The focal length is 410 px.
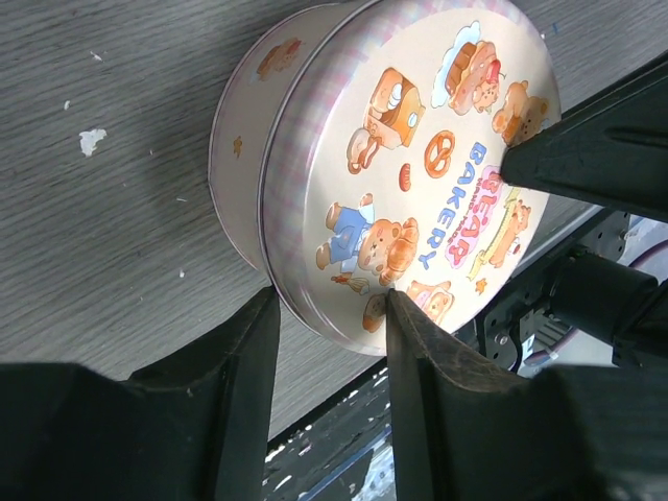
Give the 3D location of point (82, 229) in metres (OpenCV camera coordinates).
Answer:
(-0.093, -0.009, 0.150)

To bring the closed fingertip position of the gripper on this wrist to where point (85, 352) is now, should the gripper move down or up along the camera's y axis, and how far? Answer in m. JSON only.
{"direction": "down", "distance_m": 0.024}

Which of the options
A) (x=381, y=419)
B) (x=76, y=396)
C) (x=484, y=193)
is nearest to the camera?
(x=76, y=396)

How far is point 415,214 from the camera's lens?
0.14 m

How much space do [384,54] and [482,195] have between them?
2.76 inches

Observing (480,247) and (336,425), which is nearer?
(480,247)

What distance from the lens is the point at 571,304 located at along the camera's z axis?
0.33 metres

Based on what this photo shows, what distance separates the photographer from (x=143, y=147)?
0.15m

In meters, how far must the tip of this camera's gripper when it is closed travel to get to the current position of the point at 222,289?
0.07

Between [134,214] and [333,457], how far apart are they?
0.716ft

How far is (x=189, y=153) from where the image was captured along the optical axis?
0.526ft

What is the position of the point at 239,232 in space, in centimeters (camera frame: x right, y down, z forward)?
(-3.4, -0.7, 14.9)

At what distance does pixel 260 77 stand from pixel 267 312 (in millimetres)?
74

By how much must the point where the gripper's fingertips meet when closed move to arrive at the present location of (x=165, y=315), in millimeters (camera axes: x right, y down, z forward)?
(-72, 11, 31)

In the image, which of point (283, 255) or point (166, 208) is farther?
point (166, 208)

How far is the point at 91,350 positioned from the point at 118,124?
9.3cm

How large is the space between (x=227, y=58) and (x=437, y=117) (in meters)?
0.08

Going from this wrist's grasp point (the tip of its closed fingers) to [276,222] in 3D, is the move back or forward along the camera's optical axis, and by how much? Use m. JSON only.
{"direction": "back", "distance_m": 0.032}

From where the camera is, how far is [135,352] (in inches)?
7.05

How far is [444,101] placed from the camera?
0.13 metres

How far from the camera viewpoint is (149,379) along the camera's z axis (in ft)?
0.22

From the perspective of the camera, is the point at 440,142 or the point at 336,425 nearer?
the point at 440,142

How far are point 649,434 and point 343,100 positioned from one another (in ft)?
0.32

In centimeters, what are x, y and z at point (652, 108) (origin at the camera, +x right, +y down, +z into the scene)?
(9.9, -4.5, 12.6)

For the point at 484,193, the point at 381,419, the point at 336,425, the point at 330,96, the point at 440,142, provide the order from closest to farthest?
the point at 330,96 → the point at 440,142 → the point at 484,193 → the point at 336,425 → the point at 381,419

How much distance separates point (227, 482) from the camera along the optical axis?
0.08 metres

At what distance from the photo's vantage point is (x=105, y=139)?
0.470 feet
